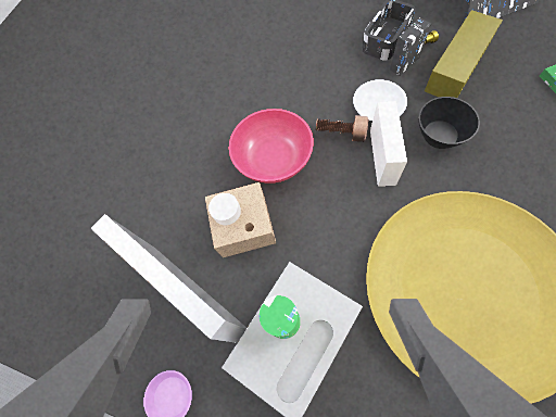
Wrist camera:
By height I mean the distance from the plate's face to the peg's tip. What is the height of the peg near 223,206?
19 millimeters
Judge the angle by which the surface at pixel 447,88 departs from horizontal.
90°
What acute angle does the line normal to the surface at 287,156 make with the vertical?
1°
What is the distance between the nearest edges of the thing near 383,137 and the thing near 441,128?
36 millimeters
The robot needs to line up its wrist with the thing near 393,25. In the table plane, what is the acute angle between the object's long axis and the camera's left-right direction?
58°
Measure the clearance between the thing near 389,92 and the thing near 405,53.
31 millimeters
